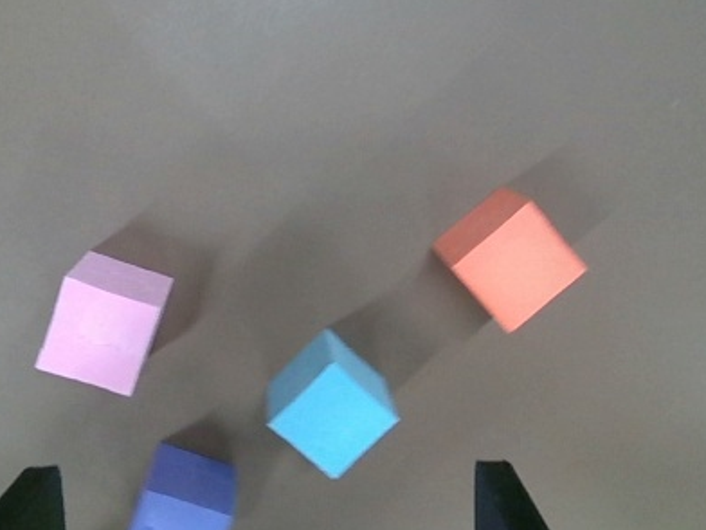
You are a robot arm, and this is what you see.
To push the purple block @ 108,305 toward the orange cube @ 505,251, which side of the purple block @ 108,305 does my hand go on, left or right, from the camera's view?
Left

Drawing a vertical divider line midway between the orange cube @ 505,251 and the purple block @ 108,305, which side of it is the orange cube @ 505,251 on, left or right?
Right

